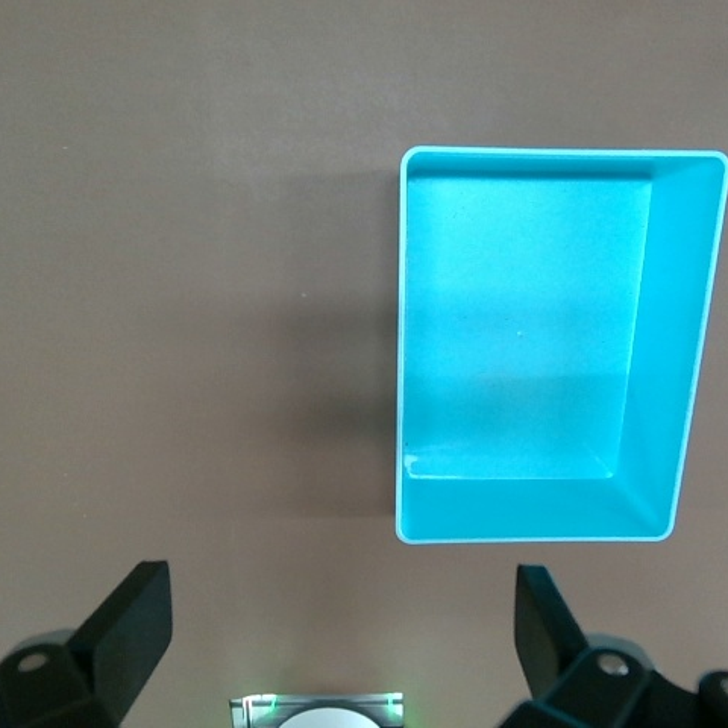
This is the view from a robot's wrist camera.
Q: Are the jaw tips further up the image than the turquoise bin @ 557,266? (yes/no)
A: No.
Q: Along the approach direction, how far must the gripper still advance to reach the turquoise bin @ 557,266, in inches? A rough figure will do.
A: 15 in.
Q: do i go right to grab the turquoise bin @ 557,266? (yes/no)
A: Yes.
